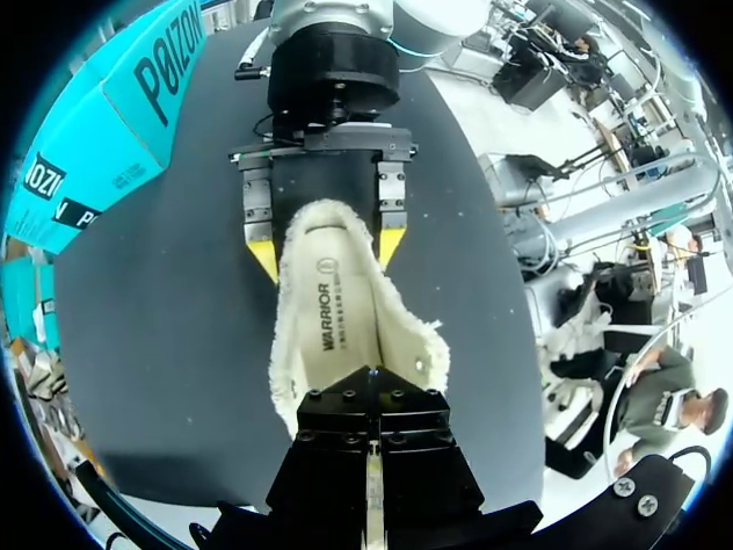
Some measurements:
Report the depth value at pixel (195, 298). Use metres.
around 0.184 metres

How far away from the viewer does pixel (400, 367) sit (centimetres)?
around 14.5 centimetres

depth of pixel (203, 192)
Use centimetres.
around 19.7 centimetres

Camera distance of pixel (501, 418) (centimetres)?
around 22.9 centimetres

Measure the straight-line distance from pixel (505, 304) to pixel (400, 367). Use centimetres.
around 17.5 centimetres

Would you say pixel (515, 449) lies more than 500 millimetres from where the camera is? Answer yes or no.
no

